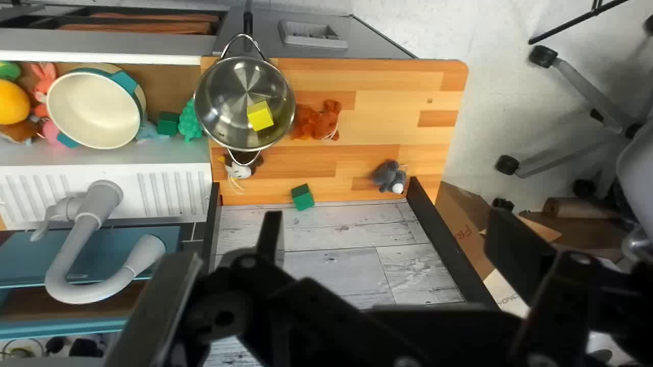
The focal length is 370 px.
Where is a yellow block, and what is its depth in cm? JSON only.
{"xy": [260, 115], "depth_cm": 54.0}
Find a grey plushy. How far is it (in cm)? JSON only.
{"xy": [390, 177], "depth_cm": 63.1}
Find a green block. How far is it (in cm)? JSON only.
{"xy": [302, 197], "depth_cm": 63.8}
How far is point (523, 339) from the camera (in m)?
0.074
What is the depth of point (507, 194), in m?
1.475
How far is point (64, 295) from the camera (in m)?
0.418
